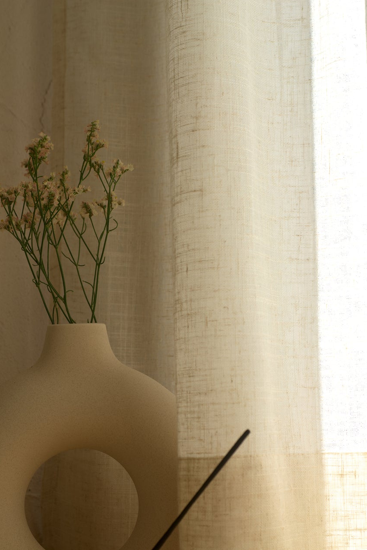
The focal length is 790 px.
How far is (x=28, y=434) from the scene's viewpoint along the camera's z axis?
30.5 inches

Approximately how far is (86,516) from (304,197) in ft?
1.54

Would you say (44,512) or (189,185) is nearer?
(189,185)

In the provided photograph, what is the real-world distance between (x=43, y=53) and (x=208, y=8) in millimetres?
390

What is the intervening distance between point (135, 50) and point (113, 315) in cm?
33

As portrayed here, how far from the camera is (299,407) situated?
78cm

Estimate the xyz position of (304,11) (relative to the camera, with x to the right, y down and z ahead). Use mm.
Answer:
(122, -268, 827)

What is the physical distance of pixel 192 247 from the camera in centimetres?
75

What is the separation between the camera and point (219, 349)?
73 centimetres

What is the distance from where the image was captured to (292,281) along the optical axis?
80 centimetres

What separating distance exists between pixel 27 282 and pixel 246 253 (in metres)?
0.39

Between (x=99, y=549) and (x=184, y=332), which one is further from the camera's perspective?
(x=99, y=549)

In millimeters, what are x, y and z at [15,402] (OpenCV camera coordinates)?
(-169, 128, 786)

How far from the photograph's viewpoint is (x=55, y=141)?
1.04 m

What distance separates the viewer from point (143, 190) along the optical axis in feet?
3.23

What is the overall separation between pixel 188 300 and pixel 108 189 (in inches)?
9.6

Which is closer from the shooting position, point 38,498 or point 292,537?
point 292,537

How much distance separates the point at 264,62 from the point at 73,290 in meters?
0.36

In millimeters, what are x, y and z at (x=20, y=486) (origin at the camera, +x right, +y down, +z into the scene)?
(-164, 212, 781)

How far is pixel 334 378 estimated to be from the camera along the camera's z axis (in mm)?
776

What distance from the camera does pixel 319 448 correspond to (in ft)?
2.54
